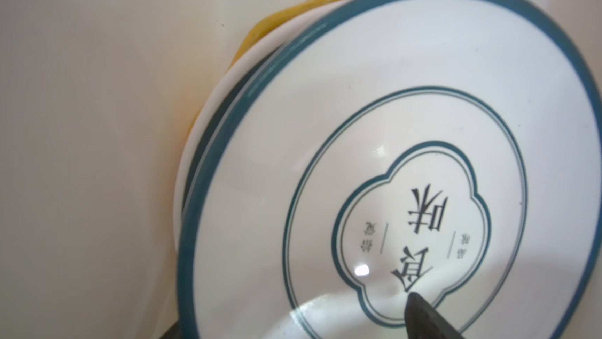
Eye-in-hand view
Prompt: For the fingertips to meet the white plate at 405,163, what sideways, vertical and forward/back shift is required, in centimeters?
Response: Right 3.7 centimeters, up 5.1 centimeters, forward 1.9 centimeters

